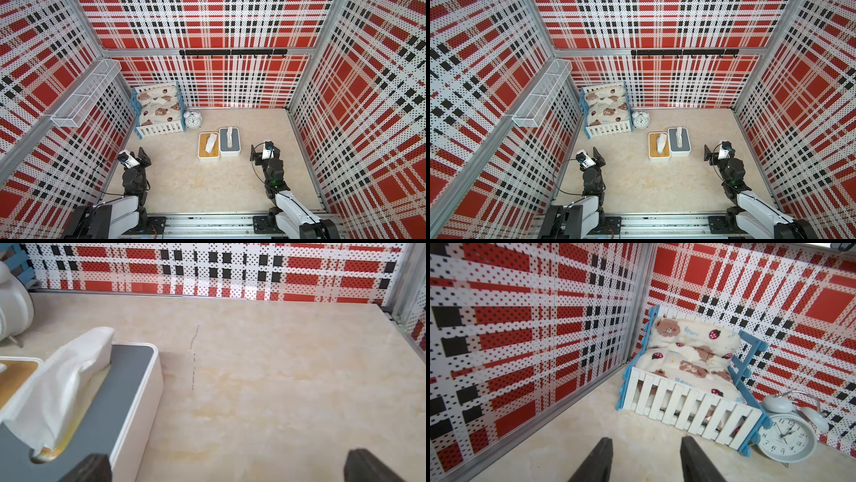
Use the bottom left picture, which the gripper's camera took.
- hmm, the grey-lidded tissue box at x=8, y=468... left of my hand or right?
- Left
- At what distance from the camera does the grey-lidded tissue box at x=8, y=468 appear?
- About 0.201 metres
